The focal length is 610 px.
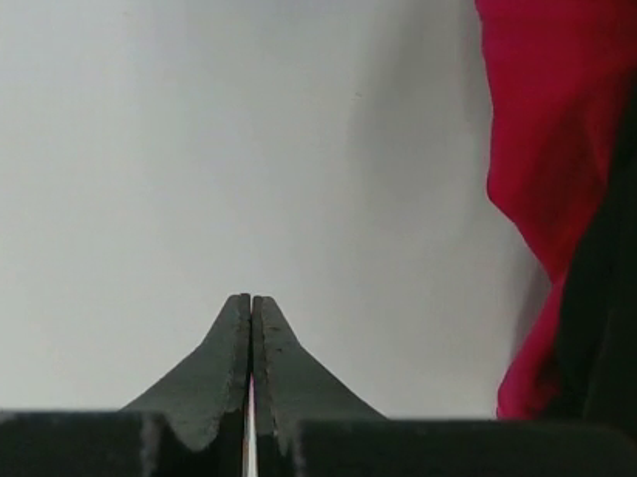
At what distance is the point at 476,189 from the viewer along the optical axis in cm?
21.9

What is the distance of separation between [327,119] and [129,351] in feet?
0.55

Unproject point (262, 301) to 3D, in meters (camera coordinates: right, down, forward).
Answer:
(-0.013, 0.015, 0.141)

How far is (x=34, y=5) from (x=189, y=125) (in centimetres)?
7.8

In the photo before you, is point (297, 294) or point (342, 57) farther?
point (297, 294)

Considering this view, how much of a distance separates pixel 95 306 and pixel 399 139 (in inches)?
7.00

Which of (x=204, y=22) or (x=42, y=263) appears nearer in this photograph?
(x=204, y=22)

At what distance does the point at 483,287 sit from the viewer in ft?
0.78

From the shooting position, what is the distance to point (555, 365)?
0.18 metres

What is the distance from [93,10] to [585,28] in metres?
0.17

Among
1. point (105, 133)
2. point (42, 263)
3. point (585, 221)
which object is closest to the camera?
point (585, 221)

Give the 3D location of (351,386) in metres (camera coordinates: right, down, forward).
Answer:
(0.015, 0.067, 0.277)

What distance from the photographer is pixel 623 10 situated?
13.5 centimetres

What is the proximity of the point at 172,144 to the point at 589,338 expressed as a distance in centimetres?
16.5

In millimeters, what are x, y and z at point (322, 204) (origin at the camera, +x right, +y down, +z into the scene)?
(1, -13, 238)

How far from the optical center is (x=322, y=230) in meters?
0.24

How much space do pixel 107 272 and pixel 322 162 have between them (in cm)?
12.6

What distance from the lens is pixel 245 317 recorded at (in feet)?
0.42

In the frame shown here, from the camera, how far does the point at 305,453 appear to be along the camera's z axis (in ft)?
0.11

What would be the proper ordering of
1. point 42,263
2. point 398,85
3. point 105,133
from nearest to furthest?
point 398,85 → point 105,133 → point 42,263

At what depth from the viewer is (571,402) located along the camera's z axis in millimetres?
176

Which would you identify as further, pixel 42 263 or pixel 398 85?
pixel 42 263

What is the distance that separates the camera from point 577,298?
0.16 metres
